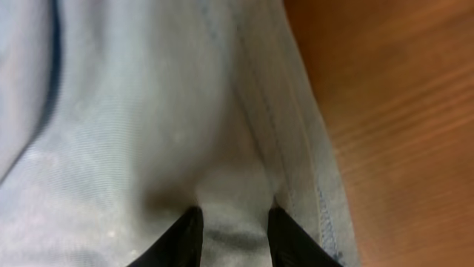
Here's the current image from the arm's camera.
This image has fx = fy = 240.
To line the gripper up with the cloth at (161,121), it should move 2.4 cm left and 4.2 cm up.
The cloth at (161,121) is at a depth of 7.8 cm.
